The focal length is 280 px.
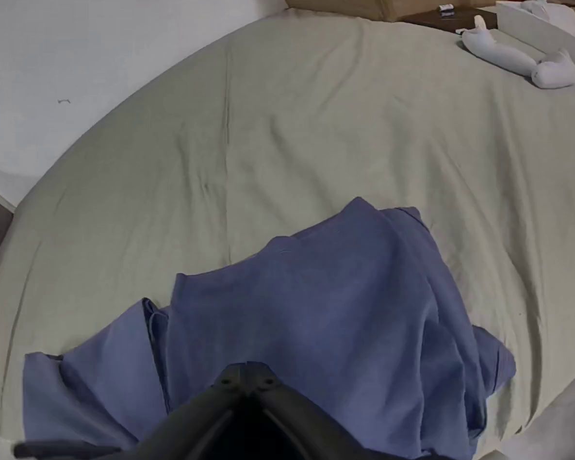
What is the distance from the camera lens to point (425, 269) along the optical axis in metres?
0.15

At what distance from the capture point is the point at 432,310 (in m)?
0.14

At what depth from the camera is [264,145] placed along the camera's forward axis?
1.031 ft

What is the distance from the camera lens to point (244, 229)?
0.25 meters

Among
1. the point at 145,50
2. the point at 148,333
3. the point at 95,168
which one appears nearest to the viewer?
the point at 148,333

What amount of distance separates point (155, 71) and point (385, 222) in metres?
1.05

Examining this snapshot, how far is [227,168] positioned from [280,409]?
0.920 ft

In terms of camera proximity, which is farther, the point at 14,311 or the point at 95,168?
the point at 95,168

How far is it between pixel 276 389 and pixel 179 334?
0.469ft

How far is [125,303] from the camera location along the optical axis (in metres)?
0.25

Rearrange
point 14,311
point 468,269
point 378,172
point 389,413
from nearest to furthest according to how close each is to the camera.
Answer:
point 389,413
point 468,269
point 378,172
point 14,311

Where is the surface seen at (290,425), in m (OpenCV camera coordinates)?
(0.003, 0.054, 0.064)

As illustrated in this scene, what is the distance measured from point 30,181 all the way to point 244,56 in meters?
1.09

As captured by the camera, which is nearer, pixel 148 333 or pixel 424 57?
pixel 148 333

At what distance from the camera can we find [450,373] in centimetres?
12.8

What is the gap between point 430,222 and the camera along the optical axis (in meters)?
0.20

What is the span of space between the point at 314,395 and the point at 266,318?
61 mm

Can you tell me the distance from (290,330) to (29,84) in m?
1.23

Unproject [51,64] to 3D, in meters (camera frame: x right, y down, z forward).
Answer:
(-0.818, -0.643, 0.629)

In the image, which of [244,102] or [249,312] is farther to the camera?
[244,102]

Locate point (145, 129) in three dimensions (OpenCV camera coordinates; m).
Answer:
(-0.293, -0.222, 0.511)

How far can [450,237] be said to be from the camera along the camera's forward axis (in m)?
0.18

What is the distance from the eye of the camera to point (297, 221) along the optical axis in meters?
0.23
